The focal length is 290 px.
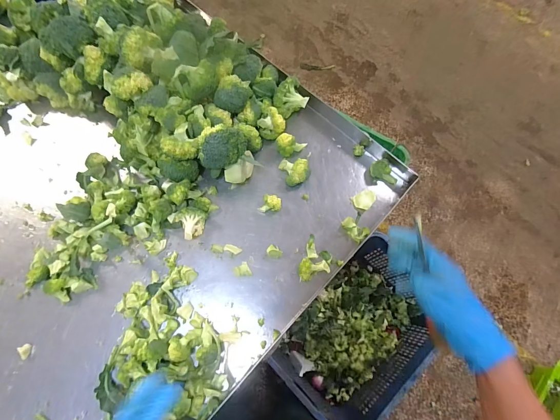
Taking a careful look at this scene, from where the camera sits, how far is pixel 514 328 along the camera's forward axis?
118.7 centimetres

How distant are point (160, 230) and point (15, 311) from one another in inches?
9.55

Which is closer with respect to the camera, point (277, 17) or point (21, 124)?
point (21, 124)

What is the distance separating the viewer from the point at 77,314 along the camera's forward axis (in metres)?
0.45

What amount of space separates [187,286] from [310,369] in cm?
80.6

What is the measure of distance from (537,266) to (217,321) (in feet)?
4.84

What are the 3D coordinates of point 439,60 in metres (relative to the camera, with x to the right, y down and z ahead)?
(0.901, -0.844, 1.656)

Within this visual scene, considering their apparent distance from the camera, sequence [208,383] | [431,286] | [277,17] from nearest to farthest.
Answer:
[431,286] < [208,383] < [277,17]

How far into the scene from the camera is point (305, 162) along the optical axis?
1.631ft

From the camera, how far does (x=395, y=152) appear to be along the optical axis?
1156 mm

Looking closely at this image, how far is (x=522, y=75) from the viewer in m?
1.60

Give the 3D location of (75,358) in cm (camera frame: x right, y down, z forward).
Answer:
(-29.9, 21.7, 42.9)

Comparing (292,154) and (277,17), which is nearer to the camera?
(292,154)

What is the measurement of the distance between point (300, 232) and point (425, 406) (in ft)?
3.57

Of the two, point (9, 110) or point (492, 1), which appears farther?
point (492, 1)

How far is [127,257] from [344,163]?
405 mm

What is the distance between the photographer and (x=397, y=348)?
110.2cm

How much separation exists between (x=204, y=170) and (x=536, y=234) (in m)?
1.54

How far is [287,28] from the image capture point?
5.437ft

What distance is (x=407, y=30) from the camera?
1.70 m

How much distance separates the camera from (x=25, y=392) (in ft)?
1.37

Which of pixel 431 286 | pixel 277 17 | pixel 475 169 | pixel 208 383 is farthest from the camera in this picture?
pixel 277 17

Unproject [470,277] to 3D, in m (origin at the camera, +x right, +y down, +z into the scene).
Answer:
(0.813, 0.289, 1.255)
